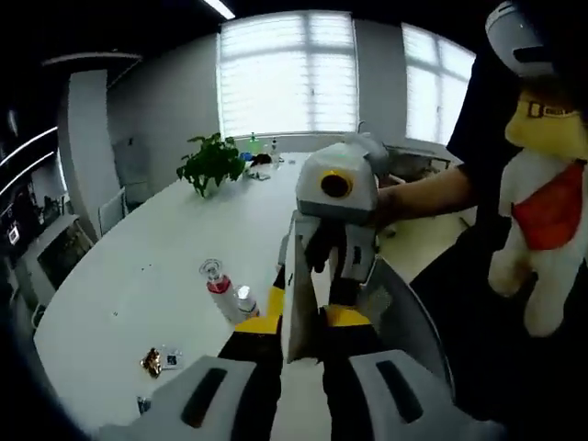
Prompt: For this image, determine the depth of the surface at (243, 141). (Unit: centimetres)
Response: I'd say 230.6 cm.

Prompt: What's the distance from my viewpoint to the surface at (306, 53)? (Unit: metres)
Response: I'd say 1.738 m.

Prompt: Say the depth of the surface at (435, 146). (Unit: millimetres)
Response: Looks like 2146 mm.

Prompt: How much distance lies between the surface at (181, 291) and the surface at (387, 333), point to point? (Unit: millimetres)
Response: About 505 mm, straight-line.

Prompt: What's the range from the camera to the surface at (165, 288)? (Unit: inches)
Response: 17.5 in.

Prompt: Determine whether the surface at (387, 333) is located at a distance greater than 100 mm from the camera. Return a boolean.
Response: True

